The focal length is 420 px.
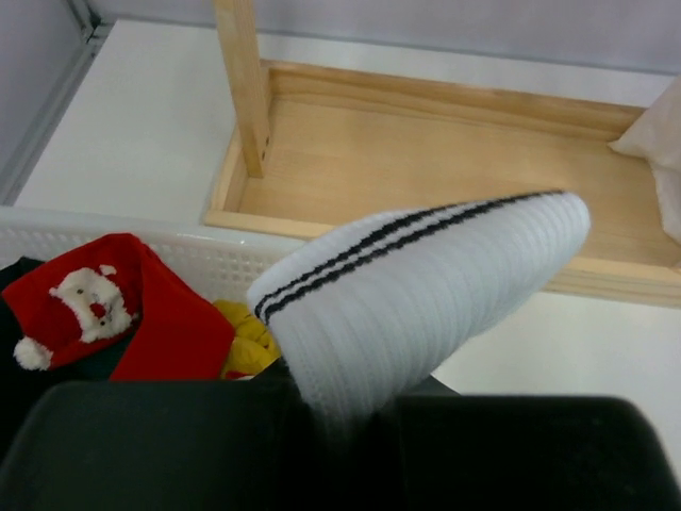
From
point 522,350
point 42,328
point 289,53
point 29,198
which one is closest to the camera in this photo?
point 42,328

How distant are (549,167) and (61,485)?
558mm

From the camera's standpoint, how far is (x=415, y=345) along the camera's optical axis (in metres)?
0.076

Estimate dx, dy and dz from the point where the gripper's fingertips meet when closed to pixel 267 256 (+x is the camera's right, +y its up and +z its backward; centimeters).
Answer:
(-6.2, 1.9, -17.4)

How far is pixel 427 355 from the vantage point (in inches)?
3.06

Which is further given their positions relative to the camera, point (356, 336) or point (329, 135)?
point (329, 135)

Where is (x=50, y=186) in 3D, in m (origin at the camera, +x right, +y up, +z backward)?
(-0.327, 0.077, -0.455)

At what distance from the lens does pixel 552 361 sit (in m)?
0.394

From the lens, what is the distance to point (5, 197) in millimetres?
464

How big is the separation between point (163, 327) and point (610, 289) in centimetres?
40.6

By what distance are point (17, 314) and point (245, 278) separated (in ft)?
0.503

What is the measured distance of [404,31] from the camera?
0.607 meters

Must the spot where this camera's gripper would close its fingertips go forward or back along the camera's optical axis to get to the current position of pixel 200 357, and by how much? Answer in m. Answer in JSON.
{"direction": "forward", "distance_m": 0.159}

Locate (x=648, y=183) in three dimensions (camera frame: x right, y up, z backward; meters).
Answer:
(0.366, 0.088, -0.498)

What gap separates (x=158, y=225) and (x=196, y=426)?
0.321 metres

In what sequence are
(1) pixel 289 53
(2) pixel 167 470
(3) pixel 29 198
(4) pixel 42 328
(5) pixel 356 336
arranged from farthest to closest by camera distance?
(1) pixel 289 53 > (3) pixel 29 198 > (4) pixel 42 328 > (5) pixel 356 336 > (2) pixel 167 470

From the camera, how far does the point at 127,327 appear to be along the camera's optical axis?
1.011ft

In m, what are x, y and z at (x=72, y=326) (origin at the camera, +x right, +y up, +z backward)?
(-0.190, -0.049, -0.286)

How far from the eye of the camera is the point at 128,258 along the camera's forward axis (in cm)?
30.4

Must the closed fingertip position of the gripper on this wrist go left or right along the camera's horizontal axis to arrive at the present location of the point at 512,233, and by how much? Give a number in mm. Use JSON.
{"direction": "right", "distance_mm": 36}

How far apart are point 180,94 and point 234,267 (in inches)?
12.49

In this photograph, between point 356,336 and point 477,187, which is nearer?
point 356,336

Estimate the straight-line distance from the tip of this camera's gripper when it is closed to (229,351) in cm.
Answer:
20.8

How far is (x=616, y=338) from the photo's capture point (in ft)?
1.339

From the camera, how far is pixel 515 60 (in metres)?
0.607

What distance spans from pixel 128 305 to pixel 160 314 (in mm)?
42

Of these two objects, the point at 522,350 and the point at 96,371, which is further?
the point at 522,350
